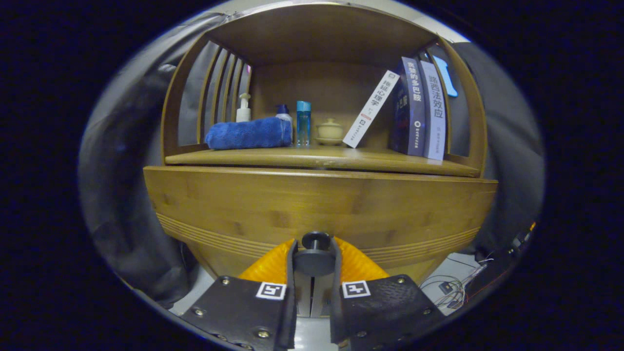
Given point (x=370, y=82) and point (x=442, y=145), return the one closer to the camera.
point (x=442, y=145)

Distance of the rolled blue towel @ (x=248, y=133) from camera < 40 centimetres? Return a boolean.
true

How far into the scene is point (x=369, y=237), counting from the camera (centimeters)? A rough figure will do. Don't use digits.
fifteen centimetres

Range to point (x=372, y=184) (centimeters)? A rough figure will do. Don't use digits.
fourteen centimetres

